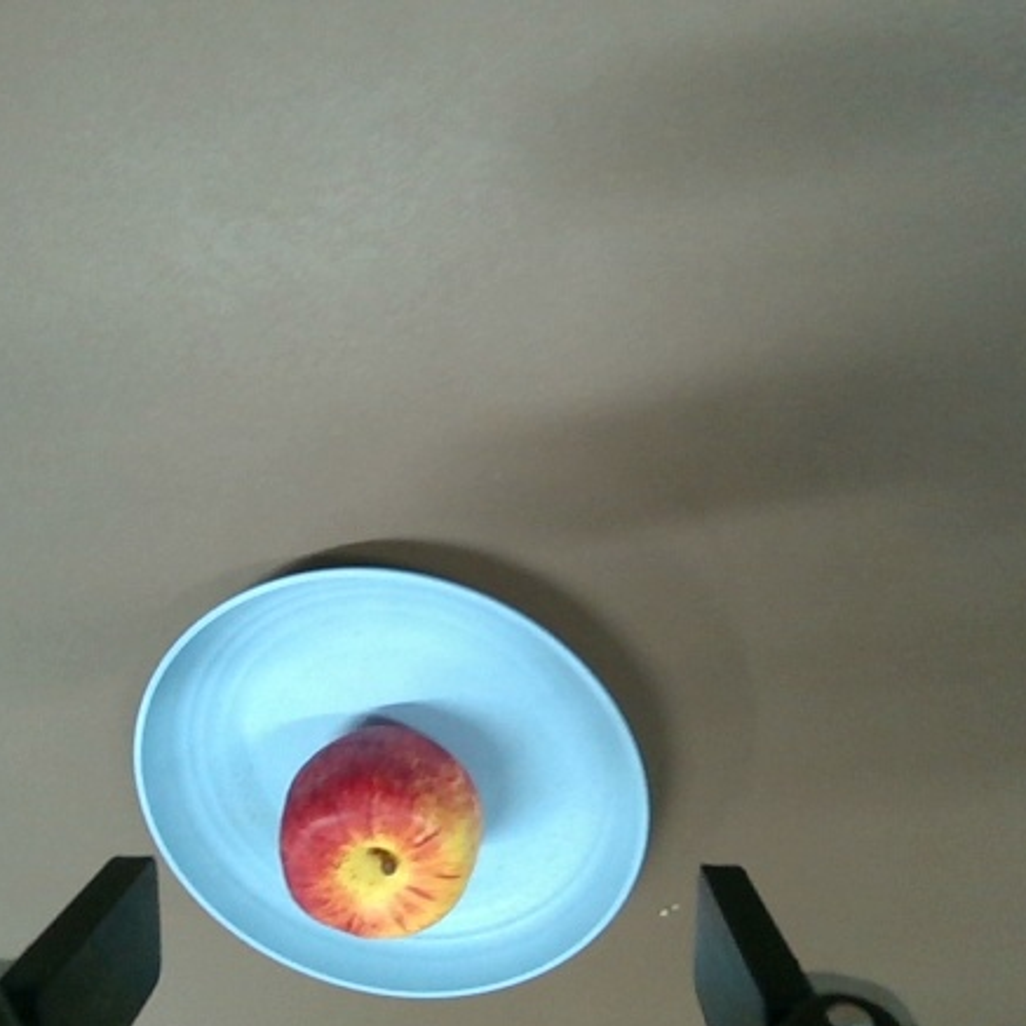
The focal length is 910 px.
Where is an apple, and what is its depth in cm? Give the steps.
Pixel: (381, 820)
Edges: (350, 933), (411, 728)
Size in the image = sqrt((411 - 350)^2 + (933 - 728)^2) = 214 px
Physical size ≈ 7.3 cm
Distance from the camera = focal length * physical size / size in the image = 910 * 7.3 / 214 = 31.0 cm
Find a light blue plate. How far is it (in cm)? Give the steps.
Pixel: (308, 656)
Edges: (137, 783), (644, 783)
Size in the image = 644 - 137 = 507 px
Physical size ≈ 19.5 cm
Distance from the camera = focal length * physical size / size in the image = 910 * 19.5 / 507 = 35.0 cm
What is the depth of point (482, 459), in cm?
31.2
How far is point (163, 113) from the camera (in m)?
0.280
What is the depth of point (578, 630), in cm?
33.4
